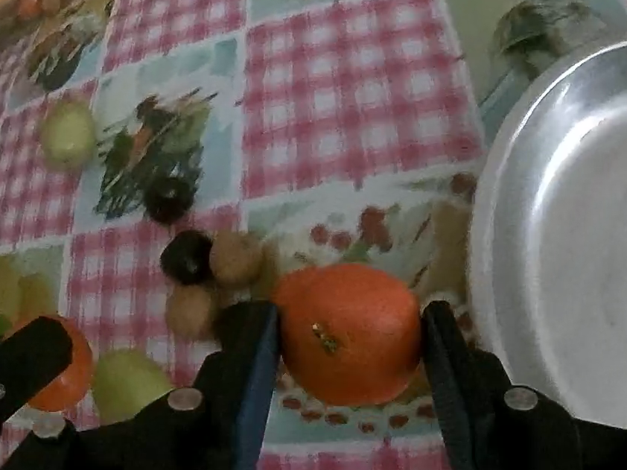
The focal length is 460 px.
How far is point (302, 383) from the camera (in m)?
0.114
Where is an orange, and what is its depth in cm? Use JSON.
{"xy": [350, 318], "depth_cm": 10.9}
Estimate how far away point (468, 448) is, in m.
0.071
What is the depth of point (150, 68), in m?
0.290
